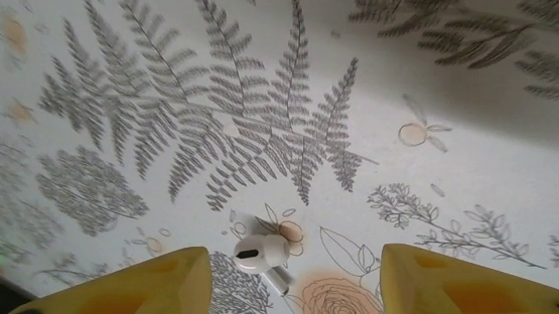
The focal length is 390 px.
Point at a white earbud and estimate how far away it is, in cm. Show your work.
Position in the image: (260, 254)
Opposite edges: (237, 265), (280, 265)
Apparent size = 280 − 237 = 43 px
Physical size ≈ 1.7 cm
Distance from the camera = focal length × physical size ÷ apparent size = 390 × 1.7 ÷ 43 = 15.4 cm
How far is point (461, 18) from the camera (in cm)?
11.0
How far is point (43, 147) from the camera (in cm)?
20.4
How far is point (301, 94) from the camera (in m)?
0.137
